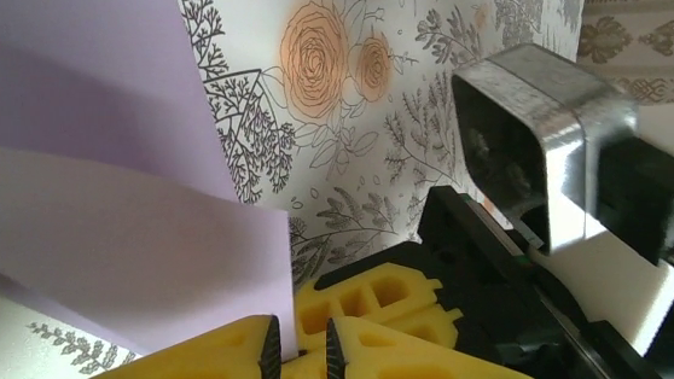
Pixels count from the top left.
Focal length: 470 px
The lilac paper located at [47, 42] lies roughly 0.076 metres from the fingertips.
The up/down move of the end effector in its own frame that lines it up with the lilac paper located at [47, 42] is 0.054 metres up.
